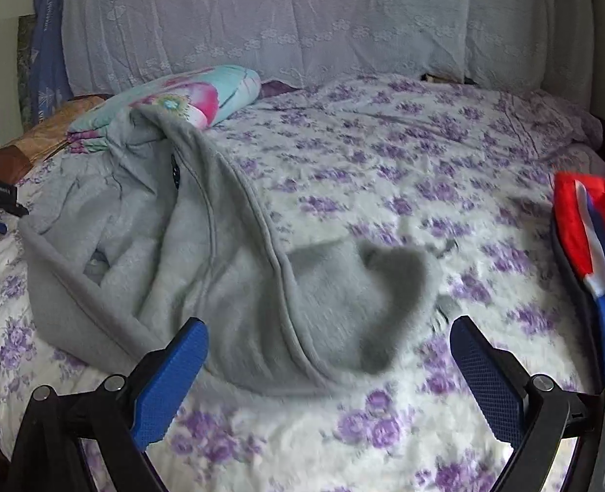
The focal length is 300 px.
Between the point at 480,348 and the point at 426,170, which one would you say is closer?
the point at 480,348

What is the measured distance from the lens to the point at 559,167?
0.480 metres

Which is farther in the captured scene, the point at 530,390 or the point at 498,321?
the point at 498,321

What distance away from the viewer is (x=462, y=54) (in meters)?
0.581

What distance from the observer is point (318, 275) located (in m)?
0.217

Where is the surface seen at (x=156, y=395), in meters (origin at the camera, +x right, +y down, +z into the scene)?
(-0.043, 0.042, 0.072)

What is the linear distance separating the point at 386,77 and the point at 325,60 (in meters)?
0.189

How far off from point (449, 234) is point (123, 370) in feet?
1.175

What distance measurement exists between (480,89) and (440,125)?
0.199 metres

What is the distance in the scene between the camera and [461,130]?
0.582m

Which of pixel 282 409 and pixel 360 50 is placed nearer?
pixel 282 409

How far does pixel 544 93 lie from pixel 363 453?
92.2 centimetres

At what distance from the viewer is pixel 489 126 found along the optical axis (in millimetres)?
583

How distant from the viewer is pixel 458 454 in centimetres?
13.8

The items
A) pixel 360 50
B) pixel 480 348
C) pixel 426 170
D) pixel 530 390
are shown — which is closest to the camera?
pixel 530 390

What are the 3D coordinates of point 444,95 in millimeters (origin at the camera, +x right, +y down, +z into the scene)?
(345, -373, 625)

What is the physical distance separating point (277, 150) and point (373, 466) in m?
0.517

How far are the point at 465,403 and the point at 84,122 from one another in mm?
924

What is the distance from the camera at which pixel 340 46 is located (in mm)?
694

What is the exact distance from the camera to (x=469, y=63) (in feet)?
1.952

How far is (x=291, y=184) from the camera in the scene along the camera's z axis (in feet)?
1.423

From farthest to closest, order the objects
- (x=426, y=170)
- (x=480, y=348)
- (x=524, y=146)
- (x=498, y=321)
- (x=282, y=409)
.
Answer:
(x=524, y=146) → (x=426, y=170) → (x=498, y=321) → (x=282, y=409) → (x=480, y=348)

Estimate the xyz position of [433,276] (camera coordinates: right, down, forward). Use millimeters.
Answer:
(86, 21, 185)
